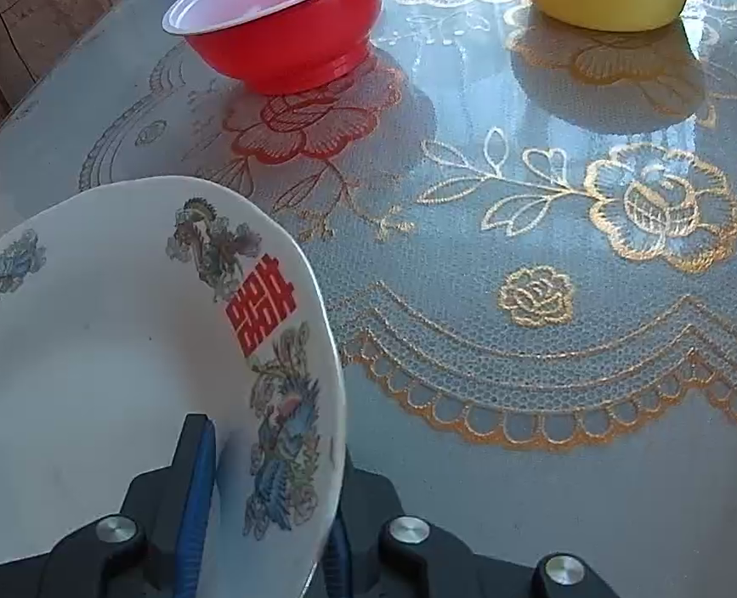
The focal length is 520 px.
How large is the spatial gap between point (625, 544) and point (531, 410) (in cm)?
4.1

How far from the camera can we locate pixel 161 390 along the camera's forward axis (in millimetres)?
140

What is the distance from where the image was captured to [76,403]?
0.148 metres

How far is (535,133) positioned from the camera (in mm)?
178

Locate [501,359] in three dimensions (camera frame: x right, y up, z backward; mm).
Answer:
(35, -16, -133)

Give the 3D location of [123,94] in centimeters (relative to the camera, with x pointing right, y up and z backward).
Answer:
(-16.0, 14.0, -30.4)

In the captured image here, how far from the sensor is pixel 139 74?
31.7 centimetres

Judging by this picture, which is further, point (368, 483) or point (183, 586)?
point (368, 483)

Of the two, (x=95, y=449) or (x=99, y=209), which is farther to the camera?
(x=99, y=209)

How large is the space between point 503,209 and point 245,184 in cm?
10.4

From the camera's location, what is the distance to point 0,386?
6.14 inches

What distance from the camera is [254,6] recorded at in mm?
252

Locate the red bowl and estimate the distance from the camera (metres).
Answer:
[284,15], 0.182 metres

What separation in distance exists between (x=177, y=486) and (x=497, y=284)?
0.101 metres

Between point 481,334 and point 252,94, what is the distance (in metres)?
0.179

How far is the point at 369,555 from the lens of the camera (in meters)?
0.076

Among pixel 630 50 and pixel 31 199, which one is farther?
pixel 31 199

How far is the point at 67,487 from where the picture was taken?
0.434ft
